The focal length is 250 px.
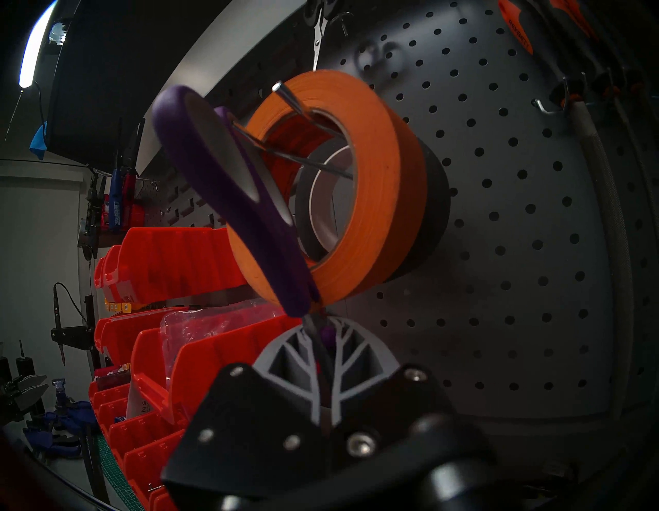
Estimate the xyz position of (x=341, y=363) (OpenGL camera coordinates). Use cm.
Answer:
(0.6, -3.9, -8.7)

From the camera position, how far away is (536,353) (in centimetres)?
15.2

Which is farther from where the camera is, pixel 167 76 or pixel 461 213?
pixel 167 76

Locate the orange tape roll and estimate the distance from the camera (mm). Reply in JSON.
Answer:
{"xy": [373, 178], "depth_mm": 92}

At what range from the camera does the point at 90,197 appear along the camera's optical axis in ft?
1.774

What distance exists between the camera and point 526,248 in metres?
0.159

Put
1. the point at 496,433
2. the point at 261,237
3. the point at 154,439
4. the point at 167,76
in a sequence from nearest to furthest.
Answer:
the point at 261,237 → the point at 496,433 → the point at 154,439 → the point at 167,76

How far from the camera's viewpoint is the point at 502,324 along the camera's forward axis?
16.8 cm

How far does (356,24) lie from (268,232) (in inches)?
11.89

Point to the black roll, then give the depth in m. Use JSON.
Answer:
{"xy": [434, 199], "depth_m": 0.136}

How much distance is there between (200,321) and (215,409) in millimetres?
181

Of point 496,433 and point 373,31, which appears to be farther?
point 373,31

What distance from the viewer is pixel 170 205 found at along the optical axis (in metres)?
0.526

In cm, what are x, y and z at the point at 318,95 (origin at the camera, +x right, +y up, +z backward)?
(-0.3, 6.9, -10.4)

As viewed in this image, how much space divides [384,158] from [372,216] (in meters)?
0.021

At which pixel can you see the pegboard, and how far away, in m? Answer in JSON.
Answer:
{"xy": [517, 250], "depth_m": 0.163}

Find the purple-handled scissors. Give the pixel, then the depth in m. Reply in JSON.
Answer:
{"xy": [228, 186], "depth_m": 0.068}

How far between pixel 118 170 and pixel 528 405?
0.775 m

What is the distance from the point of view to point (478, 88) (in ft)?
0.571

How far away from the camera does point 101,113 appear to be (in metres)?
0.599

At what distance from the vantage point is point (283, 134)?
136 millimetres

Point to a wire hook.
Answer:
(279, 90)
